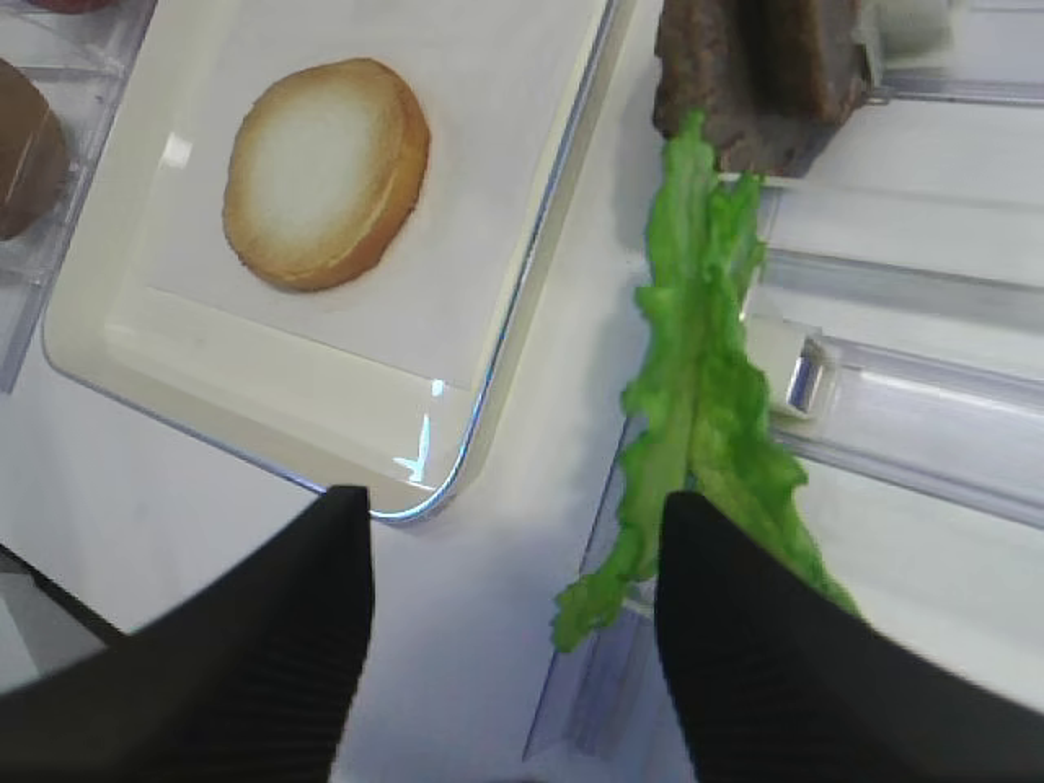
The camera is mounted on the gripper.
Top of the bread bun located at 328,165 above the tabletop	0.8 inches
